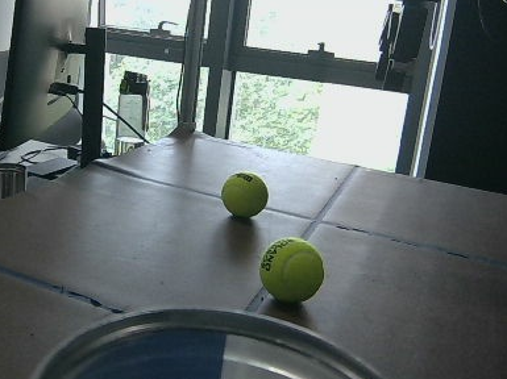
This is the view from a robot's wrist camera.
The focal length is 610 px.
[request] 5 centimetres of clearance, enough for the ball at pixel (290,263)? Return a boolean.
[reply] false
